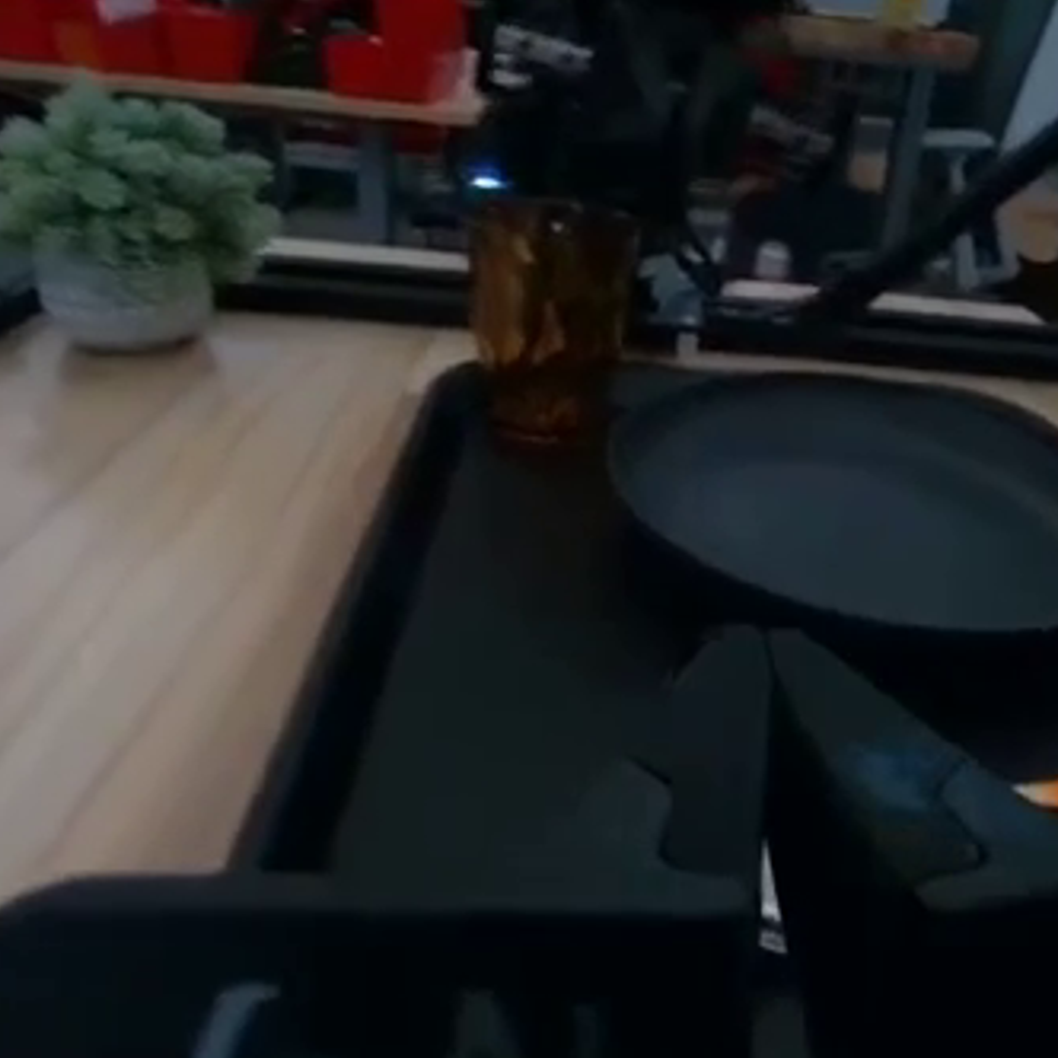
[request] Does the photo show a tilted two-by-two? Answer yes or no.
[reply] no
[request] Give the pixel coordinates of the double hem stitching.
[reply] I can't see the double hem stitching here.
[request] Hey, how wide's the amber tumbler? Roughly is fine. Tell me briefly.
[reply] About 0.08 meters across.
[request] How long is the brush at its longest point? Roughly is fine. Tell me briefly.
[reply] The camera can't see the brush from here.
